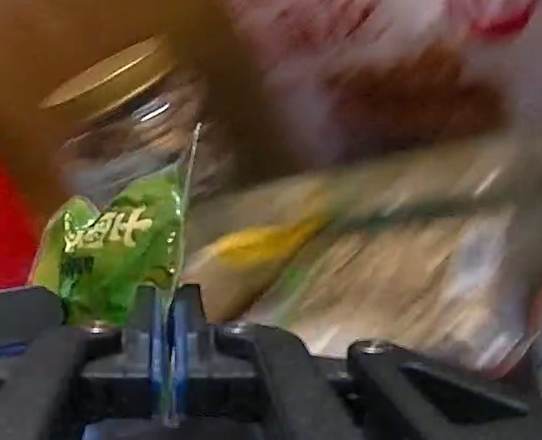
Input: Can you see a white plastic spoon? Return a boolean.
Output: False
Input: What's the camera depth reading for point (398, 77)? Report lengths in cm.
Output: Looks like 31.4 cm.
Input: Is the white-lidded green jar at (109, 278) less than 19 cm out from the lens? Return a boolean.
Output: This photo doesn't show any white-lidded green jar.
